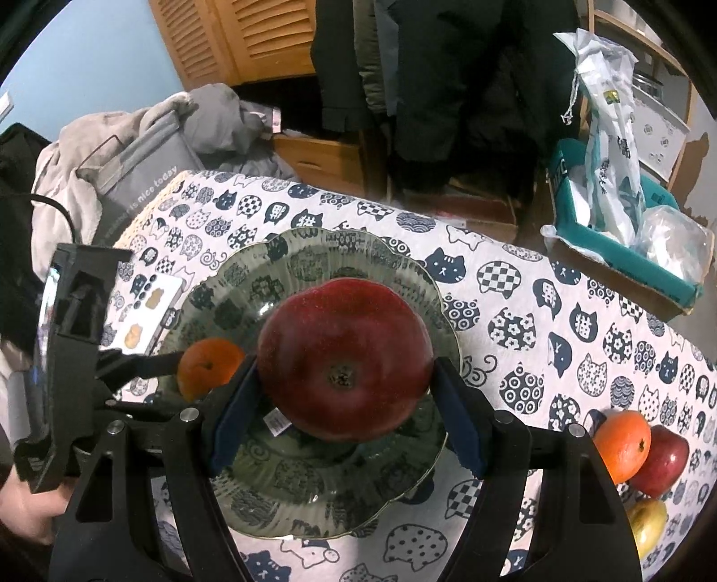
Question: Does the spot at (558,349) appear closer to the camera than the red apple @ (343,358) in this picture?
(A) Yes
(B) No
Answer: (B)

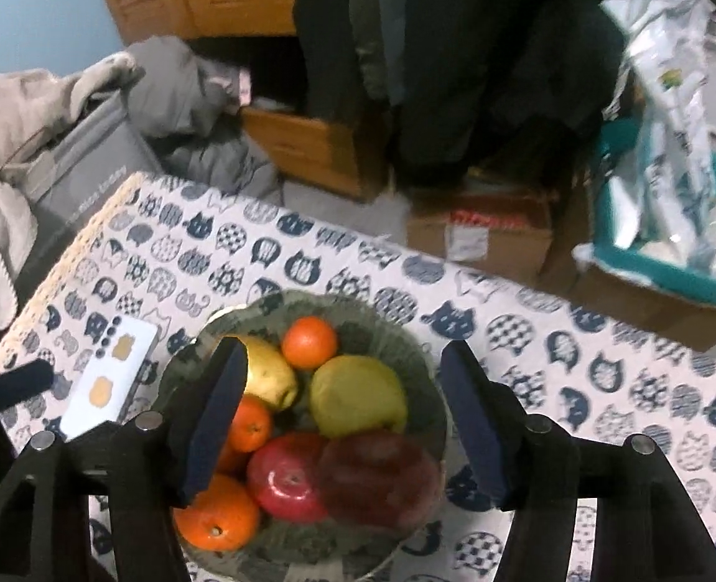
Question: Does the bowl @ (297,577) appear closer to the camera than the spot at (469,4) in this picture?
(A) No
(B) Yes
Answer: (B)

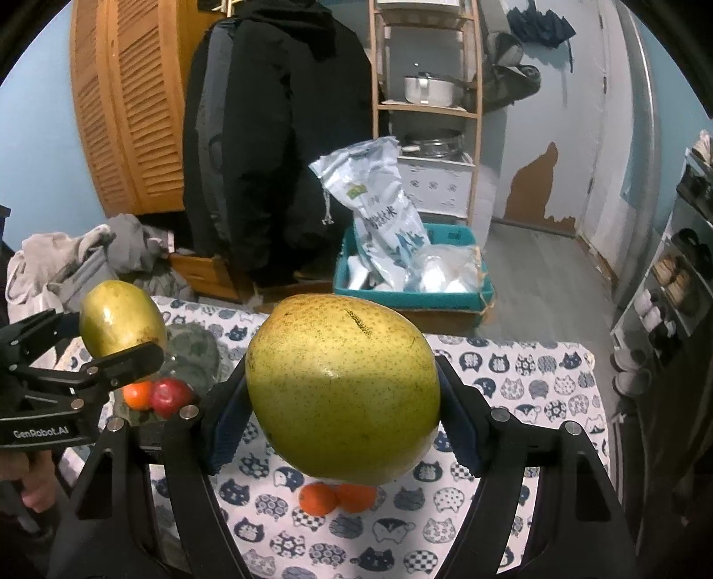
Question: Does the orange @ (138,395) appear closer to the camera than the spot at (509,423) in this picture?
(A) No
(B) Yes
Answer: (A)

